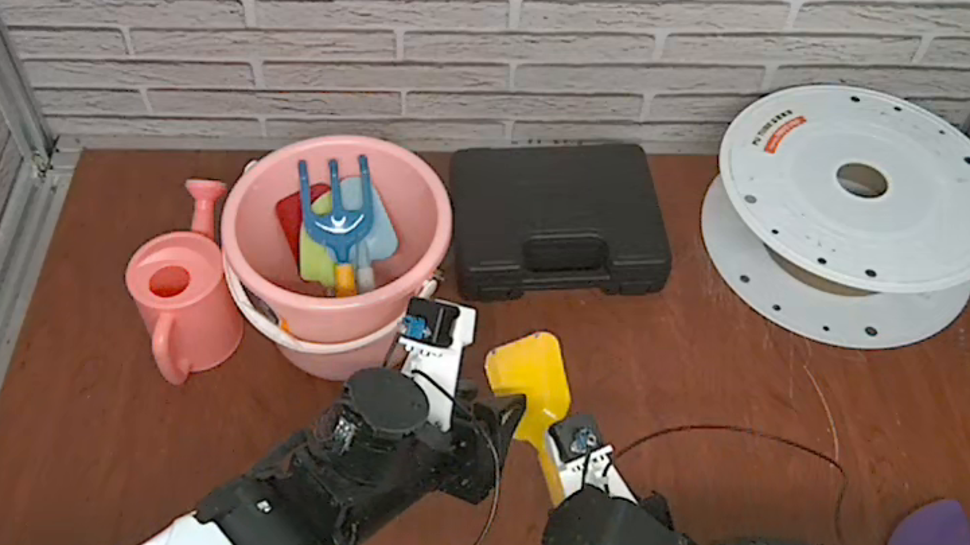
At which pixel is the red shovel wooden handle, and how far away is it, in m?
(289, 225), 1.000 m
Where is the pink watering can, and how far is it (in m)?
(197, 322), 0.945 m
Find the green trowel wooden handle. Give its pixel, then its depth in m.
(316, 260), 1.000 m
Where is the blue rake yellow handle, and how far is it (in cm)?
(342, 240), 99.1 cm
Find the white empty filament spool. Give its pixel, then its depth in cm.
(861, 218), 103.8 cm
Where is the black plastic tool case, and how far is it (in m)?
(591, 217), 1.099 m
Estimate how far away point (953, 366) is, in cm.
103.5
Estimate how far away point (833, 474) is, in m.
0.957
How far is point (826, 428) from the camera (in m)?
0.986
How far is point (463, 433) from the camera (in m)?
0.693
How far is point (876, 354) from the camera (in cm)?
103.9
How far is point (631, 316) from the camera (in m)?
1.073
